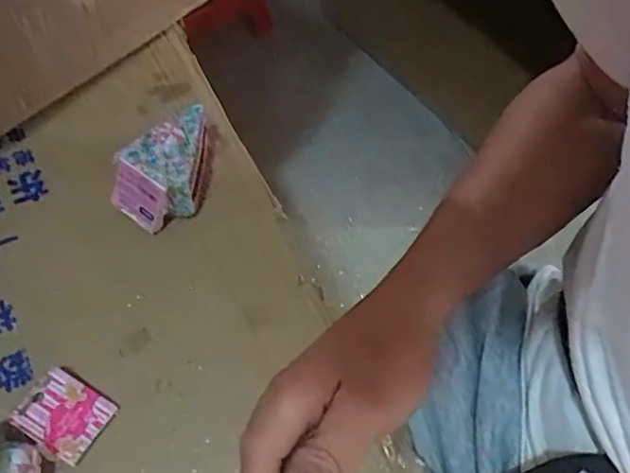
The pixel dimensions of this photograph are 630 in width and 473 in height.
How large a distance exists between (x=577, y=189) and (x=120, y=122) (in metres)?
0.40

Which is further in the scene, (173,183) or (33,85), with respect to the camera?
(33,85)

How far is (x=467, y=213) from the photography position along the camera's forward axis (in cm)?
35.9

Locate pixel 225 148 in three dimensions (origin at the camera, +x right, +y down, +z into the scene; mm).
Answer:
(-82, -81, 530)

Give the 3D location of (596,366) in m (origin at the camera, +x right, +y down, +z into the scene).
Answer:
(0.154, 0.071, 0.317)

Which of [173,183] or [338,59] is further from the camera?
[338,59]

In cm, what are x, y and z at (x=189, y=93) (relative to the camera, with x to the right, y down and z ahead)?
(-11.9, -13.6, 54.9)

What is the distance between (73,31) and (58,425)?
0.32 m

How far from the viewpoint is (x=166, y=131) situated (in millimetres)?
450

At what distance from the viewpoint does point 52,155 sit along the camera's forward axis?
518mm

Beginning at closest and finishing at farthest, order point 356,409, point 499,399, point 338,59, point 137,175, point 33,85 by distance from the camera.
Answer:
point 356,409 → point 499,399 → point 137,175 → point 33,85 → point 338,59

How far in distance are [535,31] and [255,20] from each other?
85.3 centimetres

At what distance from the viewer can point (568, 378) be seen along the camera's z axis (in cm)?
36.2

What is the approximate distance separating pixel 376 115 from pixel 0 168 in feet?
2.92

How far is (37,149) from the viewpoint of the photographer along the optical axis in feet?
1.68

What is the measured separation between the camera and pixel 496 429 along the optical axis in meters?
0.38

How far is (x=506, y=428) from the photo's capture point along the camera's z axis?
1.225 ft

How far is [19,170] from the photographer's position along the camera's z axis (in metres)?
0.50

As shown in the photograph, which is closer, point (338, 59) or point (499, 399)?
point (499, 399)

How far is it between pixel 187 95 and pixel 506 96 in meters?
1.15

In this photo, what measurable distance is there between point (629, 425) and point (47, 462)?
0.35 meters

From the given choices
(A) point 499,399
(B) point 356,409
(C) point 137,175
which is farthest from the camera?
(C) point 137,175

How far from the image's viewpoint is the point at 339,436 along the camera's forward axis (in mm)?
277
